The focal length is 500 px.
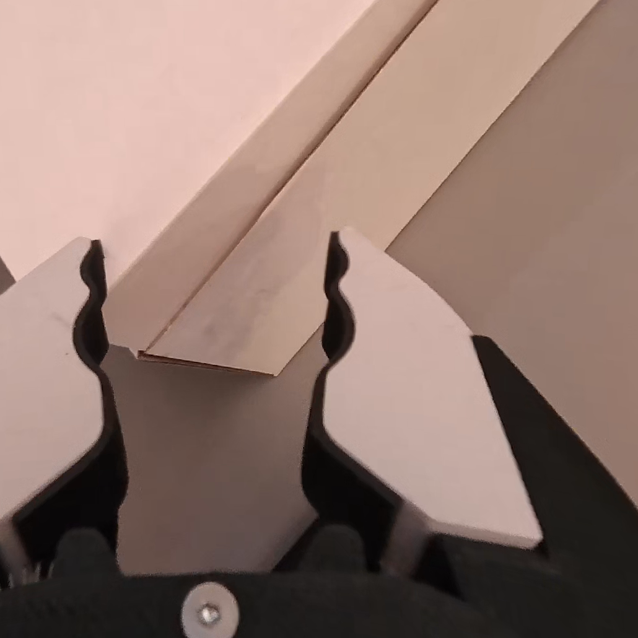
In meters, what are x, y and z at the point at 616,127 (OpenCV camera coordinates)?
(0.115, -0.079, 0.223)

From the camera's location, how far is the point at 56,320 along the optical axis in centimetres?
8.8

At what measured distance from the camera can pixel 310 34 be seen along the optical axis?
13.3 cm

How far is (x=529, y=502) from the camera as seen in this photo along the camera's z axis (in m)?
0.073

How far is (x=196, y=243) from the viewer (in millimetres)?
142

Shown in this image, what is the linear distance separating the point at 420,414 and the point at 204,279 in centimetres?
9.4

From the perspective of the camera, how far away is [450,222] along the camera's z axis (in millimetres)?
239

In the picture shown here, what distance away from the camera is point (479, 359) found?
0.094m

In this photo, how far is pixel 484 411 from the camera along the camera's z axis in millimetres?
85

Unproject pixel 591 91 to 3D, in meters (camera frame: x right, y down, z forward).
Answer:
(0.110, -0.097, 0.227)

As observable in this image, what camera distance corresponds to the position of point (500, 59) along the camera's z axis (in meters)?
0.200

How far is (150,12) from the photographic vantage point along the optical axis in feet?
0.496

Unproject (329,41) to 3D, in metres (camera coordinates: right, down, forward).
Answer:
(0.002, -0.075, 0.131)
